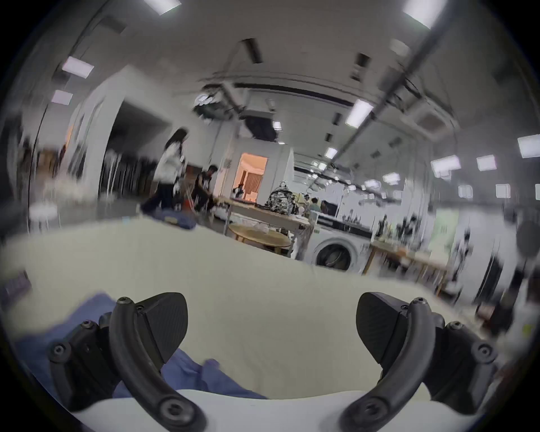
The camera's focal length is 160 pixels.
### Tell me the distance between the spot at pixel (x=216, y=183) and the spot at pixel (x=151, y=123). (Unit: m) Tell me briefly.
Looks like 3.32 meters.

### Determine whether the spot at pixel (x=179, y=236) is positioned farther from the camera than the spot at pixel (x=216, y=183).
no

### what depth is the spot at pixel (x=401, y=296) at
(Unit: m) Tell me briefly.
Close to 0.65 meters.

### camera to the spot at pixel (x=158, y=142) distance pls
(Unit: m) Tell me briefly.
About 3.80 meters.

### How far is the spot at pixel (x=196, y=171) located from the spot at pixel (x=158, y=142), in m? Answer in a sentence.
I'd say 1.68 meters.

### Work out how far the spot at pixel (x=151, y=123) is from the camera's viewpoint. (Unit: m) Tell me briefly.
Estimated at 3.63 meters.

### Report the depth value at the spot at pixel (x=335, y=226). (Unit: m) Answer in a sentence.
The spot at pixel (x=335, y=226) sits about 1.34 meters away.

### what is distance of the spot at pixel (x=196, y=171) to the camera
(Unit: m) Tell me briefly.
5.01 meters or so.

